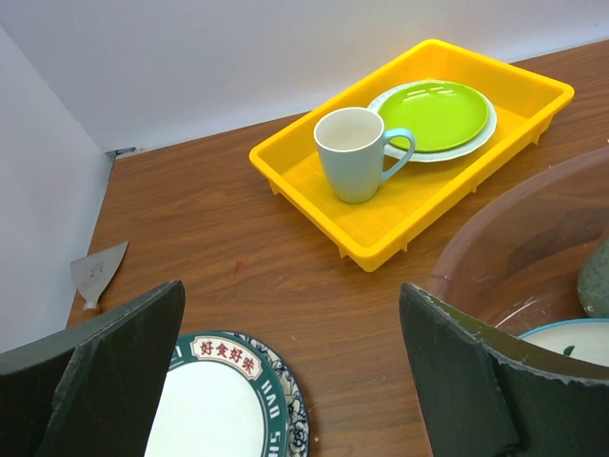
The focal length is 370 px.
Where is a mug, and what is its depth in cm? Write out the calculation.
Pixel: (352, 137)
Opposite edges: (326, 115), (388, 178)
Apparent size = sqrt((388 - 326)^2 + (178 - 115)^2) = 88 px
True size ≈ 11.3 cm
Distance from the camera = focal length * true size / apparent size = 370 * 11.3 / 88 = 47.5 cm
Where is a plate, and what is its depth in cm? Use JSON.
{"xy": [223, 407], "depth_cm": 36.3}
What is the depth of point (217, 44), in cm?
57.6
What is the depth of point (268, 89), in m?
0.64
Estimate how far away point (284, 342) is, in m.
0.41
